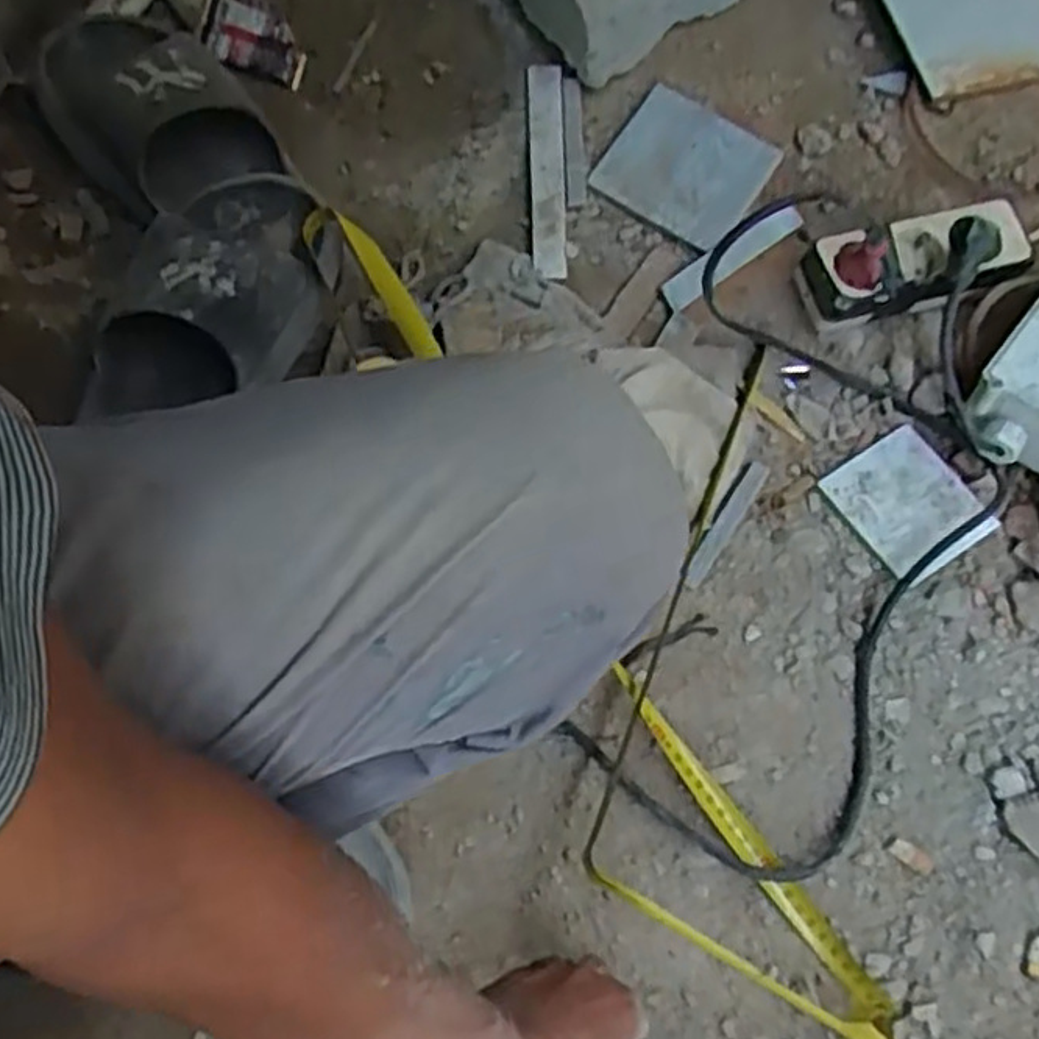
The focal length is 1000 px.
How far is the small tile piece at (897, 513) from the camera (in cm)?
67.0
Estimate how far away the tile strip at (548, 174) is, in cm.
75.9
